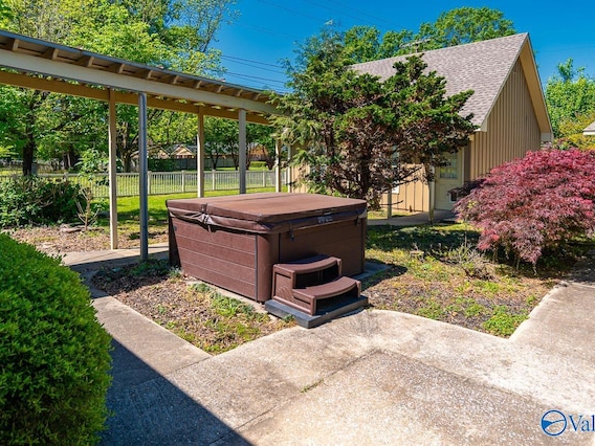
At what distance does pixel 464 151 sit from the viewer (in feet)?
38.4

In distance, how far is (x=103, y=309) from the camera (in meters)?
4.65

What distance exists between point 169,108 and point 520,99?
36.0 feet

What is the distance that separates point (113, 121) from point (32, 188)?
379 centimetres

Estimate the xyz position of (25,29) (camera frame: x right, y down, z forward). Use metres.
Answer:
(-7.70, -5.48, 12.49)

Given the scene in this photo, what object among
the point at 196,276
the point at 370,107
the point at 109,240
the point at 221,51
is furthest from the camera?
the point at 221,51

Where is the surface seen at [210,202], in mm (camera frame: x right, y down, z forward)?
(-1086, -253, 5423)

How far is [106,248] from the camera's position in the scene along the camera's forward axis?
25.6ft

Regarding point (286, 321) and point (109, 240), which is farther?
point (109, 240)

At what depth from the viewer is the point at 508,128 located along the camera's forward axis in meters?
13.2

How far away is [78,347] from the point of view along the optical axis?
6.09 feet

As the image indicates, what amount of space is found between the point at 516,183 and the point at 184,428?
5354 mm

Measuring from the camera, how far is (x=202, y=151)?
9.91m

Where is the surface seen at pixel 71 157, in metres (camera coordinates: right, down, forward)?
(-12.07, -3.50, 23.52)

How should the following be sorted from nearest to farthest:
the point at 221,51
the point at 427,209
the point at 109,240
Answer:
1. the point at 109,240
2. the point at 427,209
3. the point at 221,51

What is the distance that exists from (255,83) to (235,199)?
25.9m

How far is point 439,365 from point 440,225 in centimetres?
741

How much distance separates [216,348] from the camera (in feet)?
12.2

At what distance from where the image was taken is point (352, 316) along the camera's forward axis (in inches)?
175

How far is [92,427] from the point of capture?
6.45 feet

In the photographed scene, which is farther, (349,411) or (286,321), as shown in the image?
(286,321)

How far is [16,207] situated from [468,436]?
10.1 meters

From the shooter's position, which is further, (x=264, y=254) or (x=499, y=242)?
(x=499, y=242)
